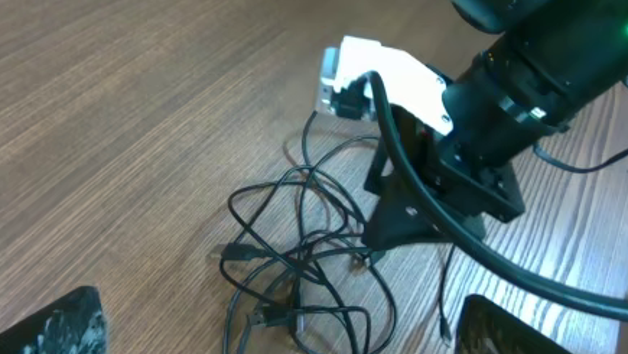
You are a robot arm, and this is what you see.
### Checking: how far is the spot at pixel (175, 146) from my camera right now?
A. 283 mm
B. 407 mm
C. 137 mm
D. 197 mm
B

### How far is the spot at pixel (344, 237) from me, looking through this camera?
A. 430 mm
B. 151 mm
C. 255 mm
A

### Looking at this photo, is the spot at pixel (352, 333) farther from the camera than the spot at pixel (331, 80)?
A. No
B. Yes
B

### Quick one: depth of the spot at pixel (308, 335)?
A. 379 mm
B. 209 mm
A

